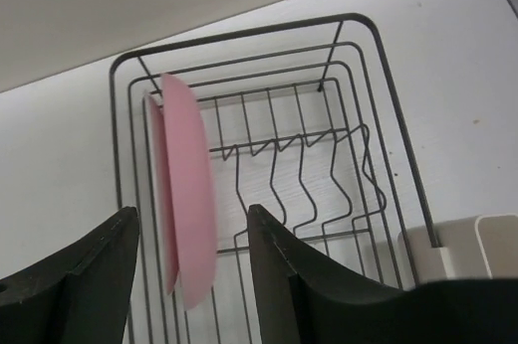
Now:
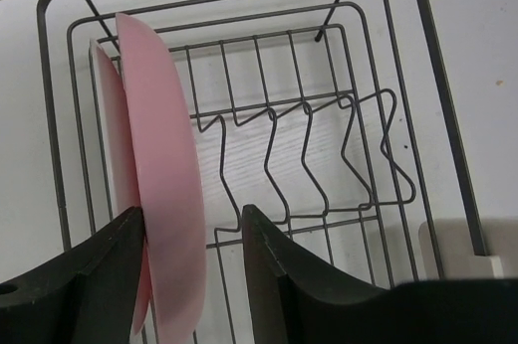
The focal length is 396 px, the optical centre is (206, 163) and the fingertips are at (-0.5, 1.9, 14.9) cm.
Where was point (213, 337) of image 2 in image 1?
[233, 330]
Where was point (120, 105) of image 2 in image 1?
[162, 141]
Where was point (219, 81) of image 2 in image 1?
[240, 123]
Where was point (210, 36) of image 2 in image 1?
[233, 89]
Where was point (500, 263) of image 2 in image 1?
[448, 252]
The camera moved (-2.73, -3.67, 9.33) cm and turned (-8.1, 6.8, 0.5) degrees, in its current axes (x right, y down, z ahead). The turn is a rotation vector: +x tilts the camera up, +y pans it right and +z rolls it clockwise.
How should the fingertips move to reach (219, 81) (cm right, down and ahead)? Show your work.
Same point in image 1: (240, 123)
Lens distortion: small
Corrected for the turn = (240, 123) rotated by (8.1, -6.8, -0.5) degrees = (192, 65)
Shift in x = 192 - 219 = -27 px
Pixels from centre = 192 - 206 = -14 px
Depth = (focal length * move right - pixels from centre * move ahead) / shift = (396 * (-2.73) - (-14) * 9.33) / (-27) = (-1081.08 - (-130.62)) / (-27) = -950.46 / (-27) = 35.2 cm
Right of the camera = (x - centre x) * depth / focal length = (219 - 206) * 35.2 / 396 = 1.2 cm
Down from the camera = (y - centre y) * depth / focal length = (81 - 163) * 35.2 / 396 = -7.3 cm
From the fingertips = (right, down, depth) - fingertips = (1.2, -7.3, 35.2) - (-0.5, 1.9, 14.9) = (1.7, -9.2, 20.3) cm
Is that point where the fingertips would close? no
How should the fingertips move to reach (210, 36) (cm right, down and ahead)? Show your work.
Same point in image 1: (233, 89)
Lens distortion: small
Corrected for the turn = (233, 89) rotated by (8.1, -6.8, -0.5) degrees = (185, 29)
Shift in x = 185 - 210 = -25 px
Pixels from centre = 185 - 206 = -21 px
Depth = (focal length * move right - pixels from centre * move ahead) / shift = (396 * (-2.73) - (-21) * 9.33) / (-25) = (-1081.08 - (-195.93)) / (-25) = -885.15 / (-25) = 35.4 cm
Right of the camera = (x - centre x) * depth / focal length = (210 - 206) * 35.4 / 396 = 0.4 cm
Down from the camera = (y - centre y) * depth / focal length = (36 - 163) * 35.4 / 396 = -11.4 cm
From the fingertips = (right, down, depth) - fingertips = (0.4, -11.4, 35.4) - (-0.5, 1.9, 14.9) = (0.9, -13.3, 20.5) cm
Is that point where the fingertips would close? no
